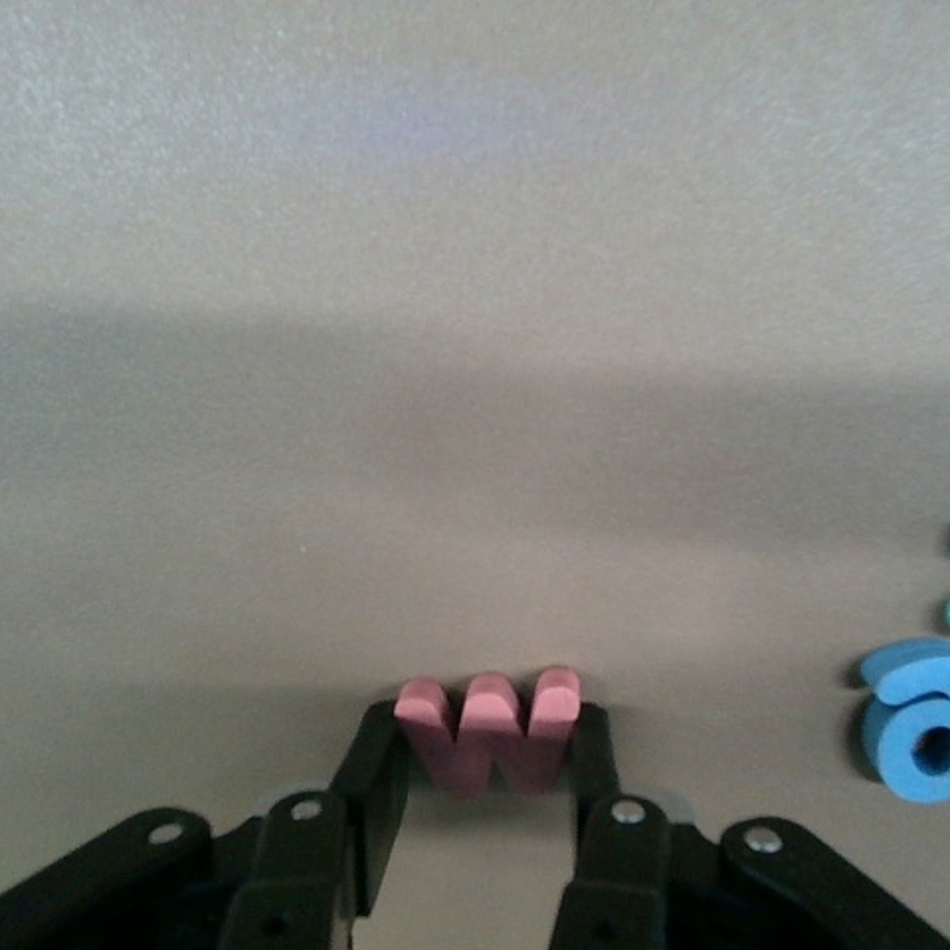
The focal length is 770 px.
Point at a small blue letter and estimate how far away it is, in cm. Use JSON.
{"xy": [931, 721], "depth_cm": 14.9}
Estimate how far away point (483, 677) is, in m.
0.152
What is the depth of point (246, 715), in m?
0.156
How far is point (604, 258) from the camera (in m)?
0.132
